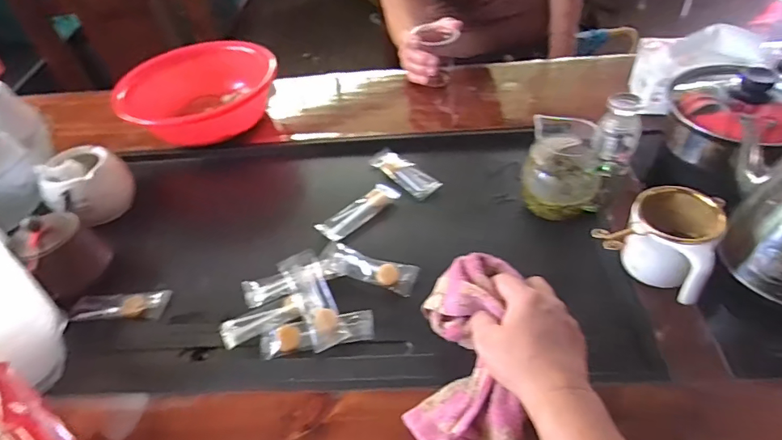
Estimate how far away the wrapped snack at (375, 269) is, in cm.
52.9
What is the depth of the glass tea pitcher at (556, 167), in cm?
56.2
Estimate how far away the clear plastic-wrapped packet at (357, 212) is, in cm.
59.5
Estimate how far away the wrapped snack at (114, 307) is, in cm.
53.0
